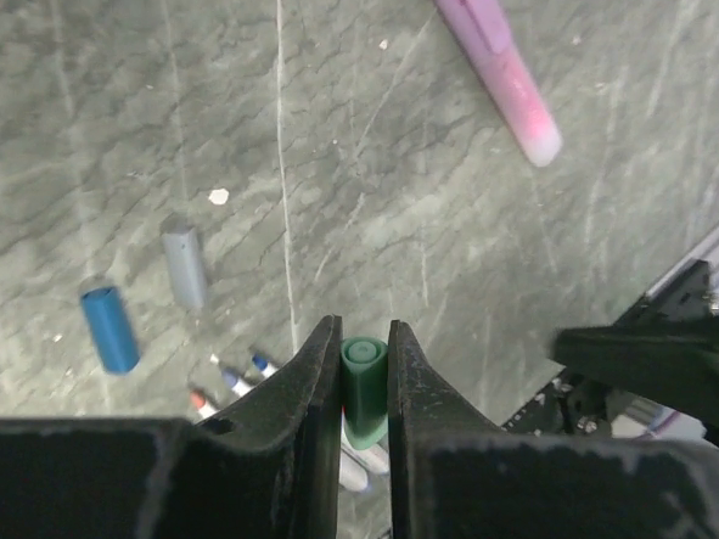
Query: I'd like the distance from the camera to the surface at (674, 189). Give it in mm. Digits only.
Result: 391
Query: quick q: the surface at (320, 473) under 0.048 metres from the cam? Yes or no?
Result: no
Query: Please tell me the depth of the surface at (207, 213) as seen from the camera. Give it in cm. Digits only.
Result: 20.9
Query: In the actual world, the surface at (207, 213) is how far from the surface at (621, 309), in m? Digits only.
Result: 0.324
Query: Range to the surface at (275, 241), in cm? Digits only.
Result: 22.7
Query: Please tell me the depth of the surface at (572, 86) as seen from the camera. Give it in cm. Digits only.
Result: 30.1
